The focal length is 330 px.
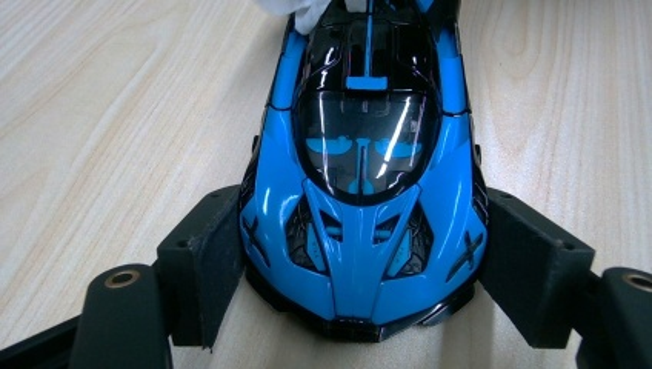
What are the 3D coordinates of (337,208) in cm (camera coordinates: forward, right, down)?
(8.0, 0.3, 0.6)

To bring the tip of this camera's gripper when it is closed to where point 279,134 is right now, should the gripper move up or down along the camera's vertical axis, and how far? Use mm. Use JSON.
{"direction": "up", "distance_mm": 21}

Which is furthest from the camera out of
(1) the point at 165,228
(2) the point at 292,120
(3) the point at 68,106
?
(3) the point at 68,106

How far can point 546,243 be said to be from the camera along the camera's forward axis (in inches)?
2.54

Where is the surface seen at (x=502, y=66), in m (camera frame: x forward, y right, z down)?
(0.139, 0.074, -0.049)

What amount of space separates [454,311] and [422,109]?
2.16 inches

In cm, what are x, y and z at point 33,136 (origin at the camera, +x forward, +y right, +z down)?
(13.7, -12.1, -2.0)

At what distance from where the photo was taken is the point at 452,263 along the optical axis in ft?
0.247

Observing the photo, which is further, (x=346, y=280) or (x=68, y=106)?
(x=68, y=106)

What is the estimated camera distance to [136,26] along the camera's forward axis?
165mm

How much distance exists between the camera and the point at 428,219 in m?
0.078

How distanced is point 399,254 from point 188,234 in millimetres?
45

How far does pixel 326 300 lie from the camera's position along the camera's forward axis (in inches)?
2.94

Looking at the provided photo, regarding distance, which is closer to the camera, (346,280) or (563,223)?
(346,280)

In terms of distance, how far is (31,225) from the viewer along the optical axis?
0.118m

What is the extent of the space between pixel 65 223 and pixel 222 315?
0.083m

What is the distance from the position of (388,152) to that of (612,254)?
0.081 metres

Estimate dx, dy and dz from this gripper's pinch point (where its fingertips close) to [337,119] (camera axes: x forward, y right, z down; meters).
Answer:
(-0.026, -0.007, -0.025)

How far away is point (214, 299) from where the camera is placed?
0.071 meters

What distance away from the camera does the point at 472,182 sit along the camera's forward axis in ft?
0.264

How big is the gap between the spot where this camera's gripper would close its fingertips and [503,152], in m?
0.058

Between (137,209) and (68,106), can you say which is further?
(68,106)

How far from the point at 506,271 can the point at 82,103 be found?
6.72 inches

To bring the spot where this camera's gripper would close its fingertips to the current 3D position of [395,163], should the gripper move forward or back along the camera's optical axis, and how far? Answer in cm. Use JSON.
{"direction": "back", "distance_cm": 3.1}

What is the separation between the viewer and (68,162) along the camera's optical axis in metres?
0.130

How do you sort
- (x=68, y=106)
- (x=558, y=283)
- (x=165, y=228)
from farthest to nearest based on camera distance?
(x=68, y=106)
(x=165, y=228)
(x=558, y=283)
